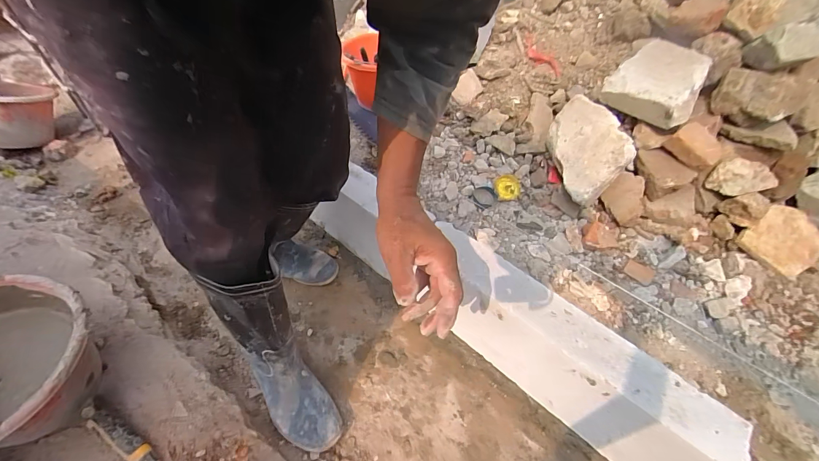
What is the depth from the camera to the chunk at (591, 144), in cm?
82.3
